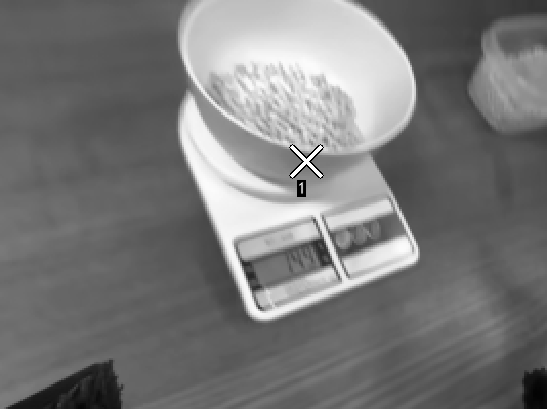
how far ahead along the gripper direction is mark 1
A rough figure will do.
20 centimetres
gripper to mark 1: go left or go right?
left
